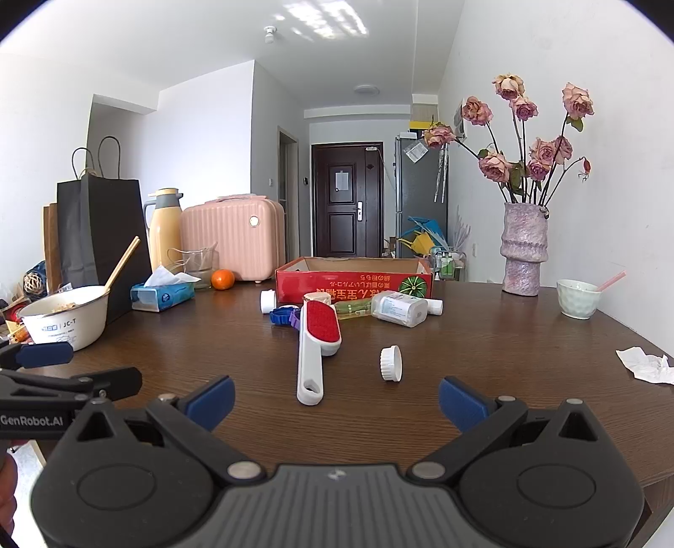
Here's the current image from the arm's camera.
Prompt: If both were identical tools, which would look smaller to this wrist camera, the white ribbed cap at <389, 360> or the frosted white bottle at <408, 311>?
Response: the frosted white bottle

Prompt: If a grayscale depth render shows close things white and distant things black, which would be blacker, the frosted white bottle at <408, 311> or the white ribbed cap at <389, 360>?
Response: the frosted white bottle

